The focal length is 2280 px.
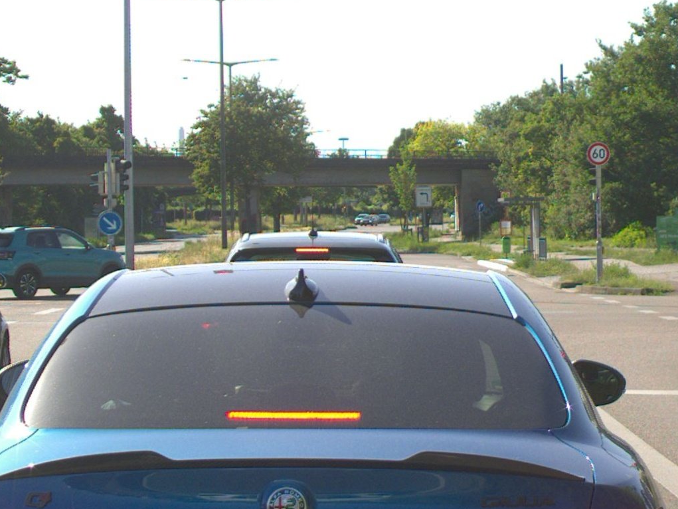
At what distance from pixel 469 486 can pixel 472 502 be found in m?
0.04

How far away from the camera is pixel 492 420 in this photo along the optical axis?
197 inches

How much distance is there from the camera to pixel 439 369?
199 inches

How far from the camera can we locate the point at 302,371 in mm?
4726

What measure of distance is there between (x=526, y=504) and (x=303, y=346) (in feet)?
2.52

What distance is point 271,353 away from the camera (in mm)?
5048

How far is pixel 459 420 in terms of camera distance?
499 cm

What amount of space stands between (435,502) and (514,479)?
0.31m

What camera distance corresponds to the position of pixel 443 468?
472cm

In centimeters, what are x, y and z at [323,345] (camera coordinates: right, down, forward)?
(-4, 20, 501)

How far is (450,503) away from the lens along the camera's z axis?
4577 millimetres

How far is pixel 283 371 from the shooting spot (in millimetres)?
4705

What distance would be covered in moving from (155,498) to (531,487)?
0.81 meters

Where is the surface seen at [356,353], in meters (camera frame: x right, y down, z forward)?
(0.04, 0.22, 5.03)

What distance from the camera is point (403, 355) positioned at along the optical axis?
527cm

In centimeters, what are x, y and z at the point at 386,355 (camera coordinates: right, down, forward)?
(11, 23, 527)
